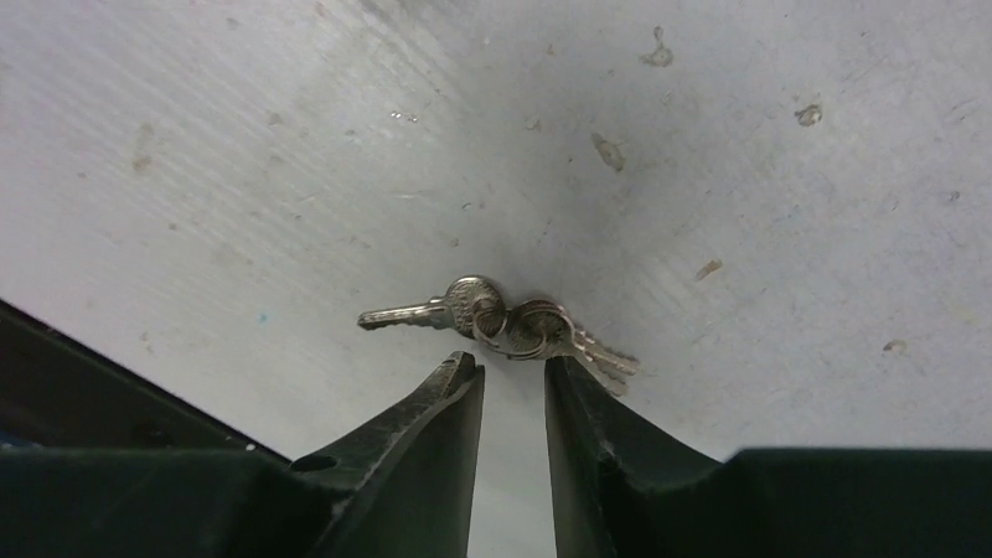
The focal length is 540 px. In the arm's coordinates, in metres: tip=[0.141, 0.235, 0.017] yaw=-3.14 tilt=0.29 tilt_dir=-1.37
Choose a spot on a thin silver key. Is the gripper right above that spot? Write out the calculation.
Thin silver key: pixel (546, 335)
Going straight down, the gripper lands at: (513, 339)
Error right in the image ≈ 0.010 m
Error up in the image ≈ 0.002 m
Image right, in the arm's axes = (cos(yaw), sin(yaw)) = (cos(-3.14), sin(-3.14)) = (-1.000, -0.002)
Image up, in the arm's axes = (-sin(yaw), cos(yaw)) = (0.002, -1.000)
Move = error right * image right + error up * image up = 0.010 * (-1.000, -0.002) + 0.002 * (0.002, -1.000) = (-0.010, -0.002) m
Target = tip + move = (0.141, 0.235) + (-0.010, -0.002) = (0.131, 0.233) m
Distance to move = sqrt((-0.010)^2 + (-0.002)^2) = 0.010 m
Lined up (within 0.02 m)? 0.010 < 0.02, so yes
